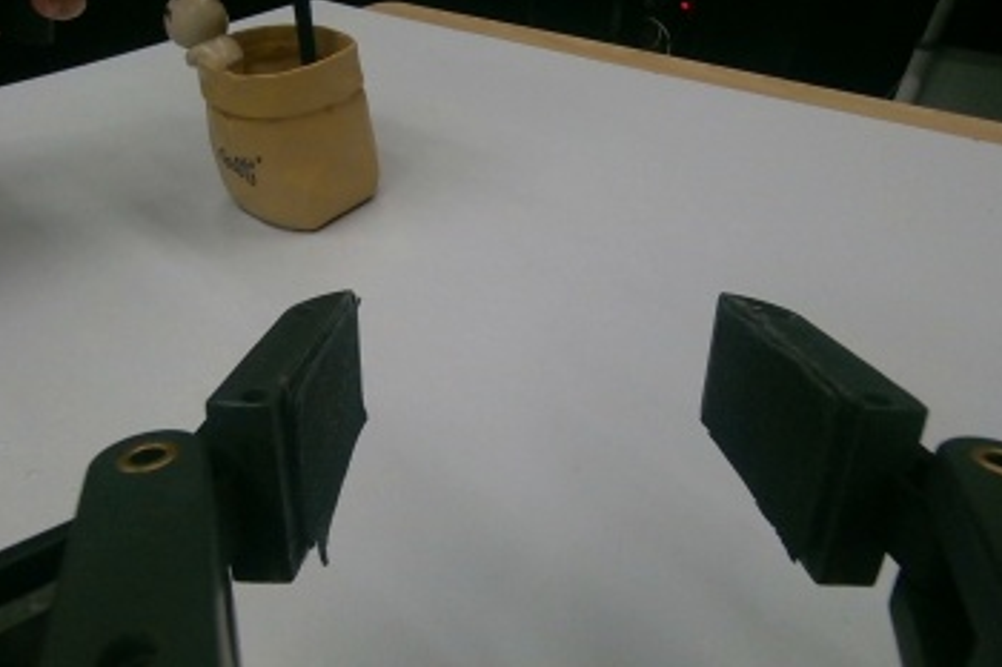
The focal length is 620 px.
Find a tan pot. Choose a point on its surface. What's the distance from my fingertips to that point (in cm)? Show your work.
Where the fingertips would meet: at (534, 359), depth: about 11.2 cm
Tan pot: at (290, 130), depth: about 27.2 cm
Forward = object depth - fingertip depth = 27.2 - 11.2 = 16.0 cm
Right of the fingertips: about -9.4 cm
Down from the fingertips: about -9.1 cm
Distance = sqrt(forward^2 + right^2 + down^2) = sqrt(16.0^2 + (-9.4)^2 + (-9.1)^2) = 20.7 cm
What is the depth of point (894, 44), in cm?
137.1
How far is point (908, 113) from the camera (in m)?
0.418
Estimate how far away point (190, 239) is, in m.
0.304
